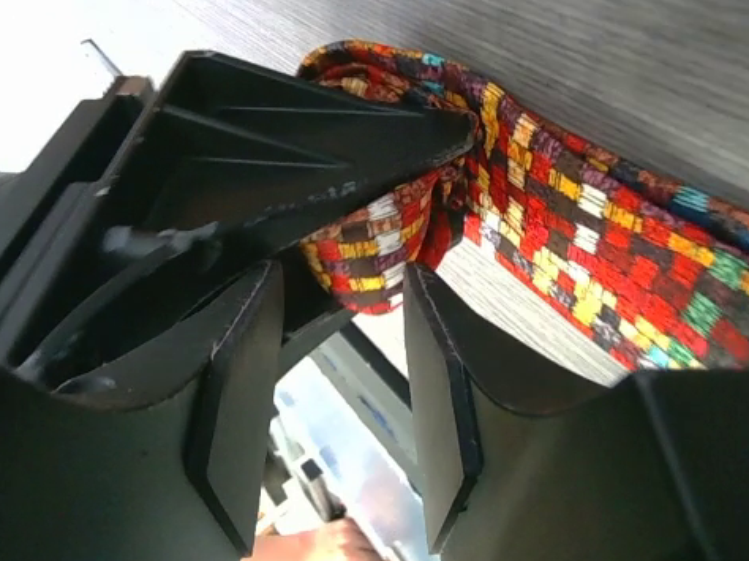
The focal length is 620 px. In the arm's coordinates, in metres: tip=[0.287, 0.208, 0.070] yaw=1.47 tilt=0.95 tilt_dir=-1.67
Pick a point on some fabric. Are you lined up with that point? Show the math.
Fabric: pixel (677, 278)
Going straight down, the gripper lands at: (495, 178)
Gap right in the image ≈ 0.051 m
Gap up in the image ≈ 0.016 m (measured parallel to the ground, though from here the point appears below the landing spot)
Image right, in the arm's axes = (cos(yaw), sin(yaw)) = (cos(1.47), sin(1.47)) = (0.101, 0.995)
Image up, in the arm's axes = (-sin(yaw), cos(yaw)) = (-0.995, 0.101)
Move = gap right × image right + gap up × image up = 0.051 × (0.101, 0.995) + 0.016 × (-0.995, 0.101) = (-0.011, 0.052) m
Target = tip + move = (0.287, 0.208) + (-0.011, 0.052) = (0.276, 0.260) m
Distance to move = √((-0.011)² + 0.052²) = 0.053 m
Lined up (within 0.02 m)? 0.053 ≥ 0.02, so no
